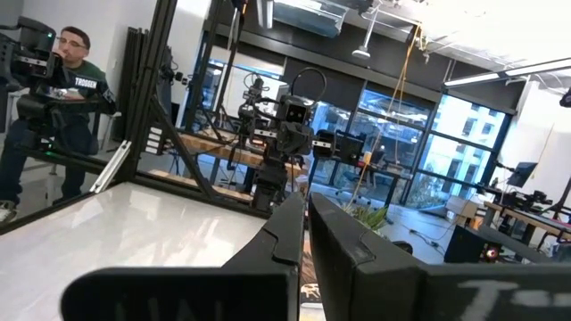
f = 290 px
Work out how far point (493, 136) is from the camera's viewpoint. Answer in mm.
4582 millimeters
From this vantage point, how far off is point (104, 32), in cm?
331.5 centimeters
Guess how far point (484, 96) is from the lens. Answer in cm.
448.1 centimeters
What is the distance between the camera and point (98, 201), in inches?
23.6 inches
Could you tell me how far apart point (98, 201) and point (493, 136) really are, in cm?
546.8 centimeters
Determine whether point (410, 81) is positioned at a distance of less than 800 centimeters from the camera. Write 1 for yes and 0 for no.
1
